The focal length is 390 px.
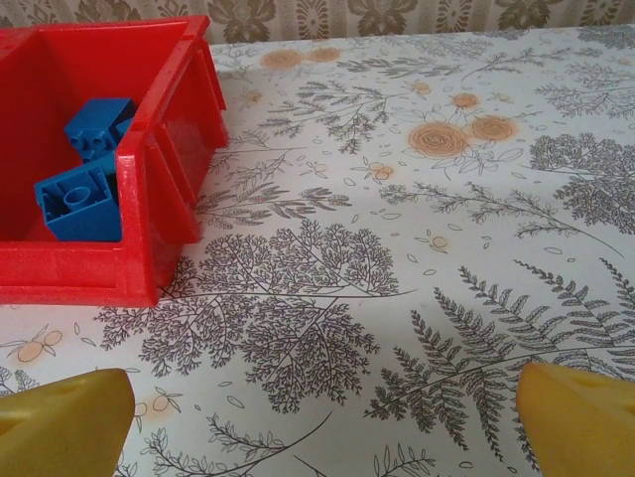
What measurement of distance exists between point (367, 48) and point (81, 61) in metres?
0.241

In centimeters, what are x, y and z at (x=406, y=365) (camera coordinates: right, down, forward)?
(3.8, 5.6, 17.2)

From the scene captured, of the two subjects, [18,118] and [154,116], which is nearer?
[154,116]

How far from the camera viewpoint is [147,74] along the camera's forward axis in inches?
10.36

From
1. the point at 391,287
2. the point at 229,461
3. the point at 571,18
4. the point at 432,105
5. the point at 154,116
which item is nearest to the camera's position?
the point at 229,461

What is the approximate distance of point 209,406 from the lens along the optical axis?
6.53 inches

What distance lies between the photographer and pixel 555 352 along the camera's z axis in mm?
170

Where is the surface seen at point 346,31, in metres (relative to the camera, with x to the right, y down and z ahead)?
(0.027, -0.216, 0.402)

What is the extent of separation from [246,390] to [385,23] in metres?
0.377

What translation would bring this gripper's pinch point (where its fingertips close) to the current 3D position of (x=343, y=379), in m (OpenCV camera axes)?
(0.009, 0.026, 0.076)

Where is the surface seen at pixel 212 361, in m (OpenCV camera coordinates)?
(-0.050, 0.057, 0.179)

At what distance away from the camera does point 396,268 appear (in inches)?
8.06

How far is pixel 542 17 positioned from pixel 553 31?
0.030 m

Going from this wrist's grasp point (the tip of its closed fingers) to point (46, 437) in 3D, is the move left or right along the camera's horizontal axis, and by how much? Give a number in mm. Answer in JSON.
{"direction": "left", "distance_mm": 49}

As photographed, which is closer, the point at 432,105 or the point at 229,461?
the point at 229,461

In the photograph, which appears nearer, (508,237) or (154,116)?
(154,116)

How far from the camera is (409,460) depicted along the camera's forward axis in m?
0.148

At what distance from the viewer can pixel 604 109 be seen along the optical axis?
28.0 cm

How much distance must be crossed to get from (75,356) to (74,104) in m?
0.185

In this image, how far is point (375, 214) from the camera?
0.756 feet

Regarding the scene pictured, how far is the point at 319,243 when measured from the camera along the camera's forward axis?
8.64 inches

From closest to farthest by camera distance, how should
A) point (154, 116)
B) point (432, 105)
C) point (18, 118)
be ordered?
point (154, 116) → point (18, 118) → point (432, 105)

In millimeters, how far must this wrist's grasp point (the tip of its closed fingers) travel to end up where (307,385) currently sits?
81

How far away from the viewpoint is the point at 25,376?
181mm

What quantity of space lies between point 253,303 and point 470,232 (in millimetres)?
126

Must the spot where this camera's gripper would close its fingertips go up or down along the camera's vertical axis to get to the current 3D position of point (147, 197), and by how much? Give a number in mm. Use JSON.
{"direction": "up", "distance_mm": 53}

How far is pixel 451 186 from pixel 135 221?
180mm
